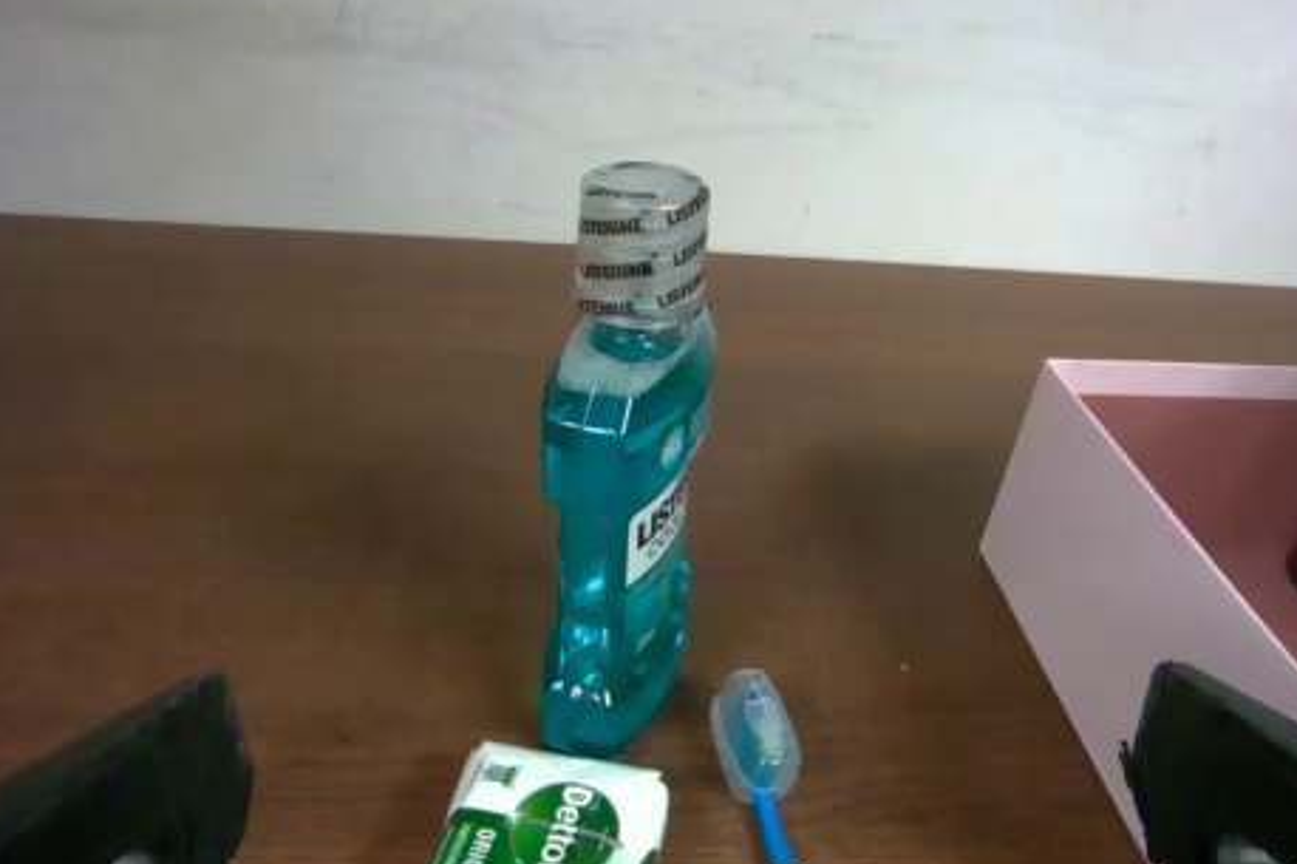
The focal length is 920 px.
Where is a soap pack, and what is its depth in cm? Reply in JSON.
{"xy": [547, 831], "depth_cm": 22.7}
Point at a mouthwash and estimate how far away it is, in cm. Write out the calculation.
Position in the image: (627, 505)
Endpoints: (543, 451), (690, 465)
Size in pixels = sqrt((690 - 543)^2 + (465 - 451)^2) = 148 px
Actual size ≈ 4.0 cm
Distance from the camera = focal length * actual size / size in pixels = 920 * 4.0 / 148 = 24.9 cm
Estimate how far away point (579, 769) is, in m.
0.246
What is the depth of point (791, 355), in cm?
51.8
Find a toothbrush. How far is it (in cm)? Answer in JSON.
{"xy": [757, 749], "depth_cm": 27.1}
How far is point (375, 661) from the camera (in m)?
0.308
